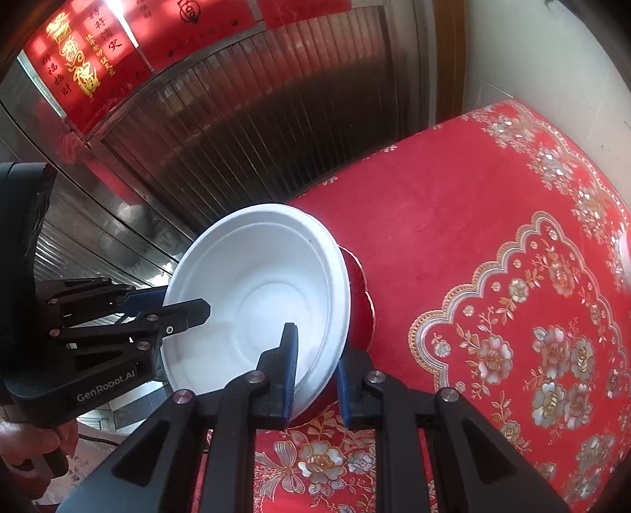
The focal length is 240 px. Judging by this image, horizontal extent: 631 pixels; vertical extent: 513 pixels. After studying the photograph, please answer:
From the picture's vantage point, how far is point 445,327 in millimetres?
209

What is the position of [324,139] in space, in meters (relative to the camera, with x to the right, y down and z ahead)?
(0.026, -0.299, 0.514)

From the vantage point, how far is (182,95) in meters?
0.29

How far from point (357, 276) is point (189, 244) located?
48.9 centimetres

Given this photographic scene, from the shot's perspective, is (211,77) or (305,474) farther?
(211,77)

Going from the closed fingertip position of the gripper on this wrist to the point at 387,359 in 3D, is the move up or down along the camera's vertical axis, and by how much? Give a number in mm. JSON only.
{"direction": "down", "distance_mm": 52}

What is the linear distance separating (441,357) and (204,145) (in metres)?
0.50

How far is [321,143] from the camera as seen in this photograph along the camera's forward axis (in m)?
0.52

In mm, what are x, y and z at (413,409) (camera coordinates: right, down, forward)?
(33, 47, 66)

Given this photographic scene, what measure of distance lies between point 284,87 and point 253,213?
378mm

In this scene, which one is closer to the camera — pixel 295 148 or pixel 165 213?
pixel 165 213

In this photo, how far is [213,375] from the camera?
0.15 metres

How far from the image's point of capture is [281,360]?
0.299 ft

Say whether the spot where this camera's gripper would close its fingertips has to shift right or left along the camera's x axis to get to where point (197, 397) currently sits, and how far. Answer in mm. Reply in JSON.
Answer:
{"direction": "left", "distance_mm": 42}

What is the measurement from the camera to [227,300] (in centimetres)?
17.3

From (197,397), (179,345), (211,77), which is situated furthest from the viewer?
(211,77)

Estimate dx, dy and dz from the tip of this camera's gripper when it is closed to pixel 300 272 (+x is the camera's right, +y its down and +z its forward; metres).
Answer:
(-0.009, -0.033, 0.028)

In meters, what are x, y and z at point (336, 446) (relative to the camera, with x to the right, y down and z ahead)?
(0.022, 0.174, 0.188)

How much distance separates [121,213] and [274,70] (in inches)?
16.23

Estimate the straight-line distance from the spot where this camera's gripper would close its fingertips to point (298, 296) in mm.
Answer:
37

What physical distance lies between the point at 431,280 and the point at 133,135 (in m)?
0.50

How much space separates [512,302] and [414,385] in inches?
5.47

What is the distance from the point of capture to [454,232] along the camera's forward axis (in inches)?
9.59

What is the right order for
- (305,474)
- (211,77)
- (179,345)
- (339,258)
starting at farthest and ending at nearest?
(211,77) > (305,474) > (179,345) > (339,258)

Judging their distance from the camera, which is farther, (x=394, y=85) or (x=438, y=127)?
(x=394, y=85)

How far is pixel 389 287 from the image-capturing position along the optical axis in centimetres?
24.1

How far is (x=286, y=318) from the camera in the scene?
158mm
